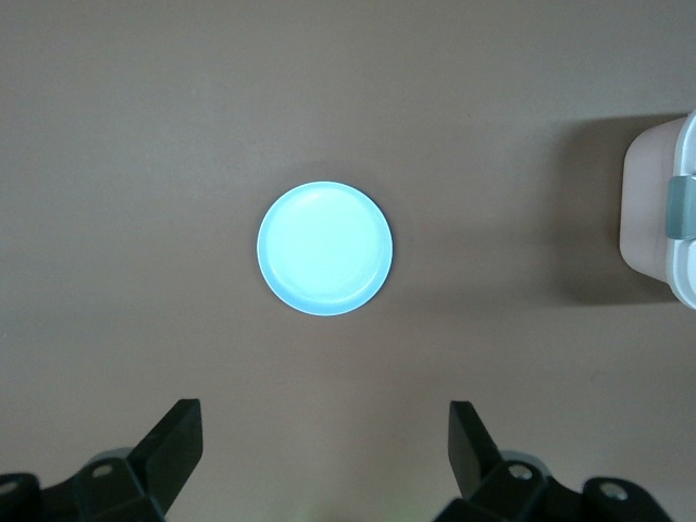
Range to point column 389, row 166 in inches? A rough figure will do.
23 in

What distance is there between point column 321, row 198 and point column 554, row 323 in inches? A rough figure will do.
15 in

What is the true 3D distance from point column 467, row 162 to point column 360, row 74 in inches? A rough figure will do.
7 in

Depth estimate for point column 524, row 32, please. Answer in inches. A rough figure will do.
21 in

